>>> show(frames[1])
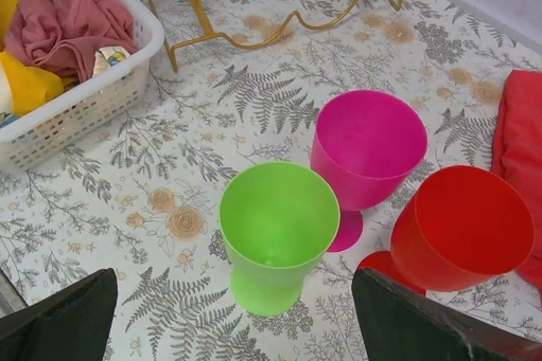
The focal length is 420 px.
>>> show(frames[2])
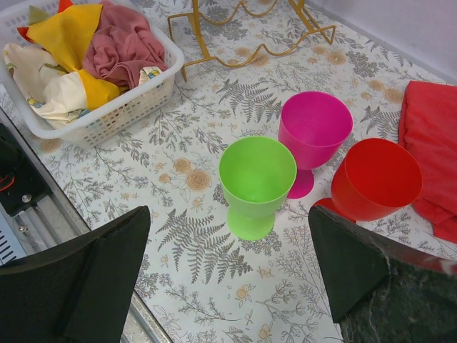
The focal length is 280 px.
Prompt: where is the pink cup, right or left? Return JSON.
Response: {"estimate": "right"}

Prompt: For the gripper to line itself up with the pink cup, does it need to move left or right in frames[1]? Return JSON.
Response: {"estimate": "right"}

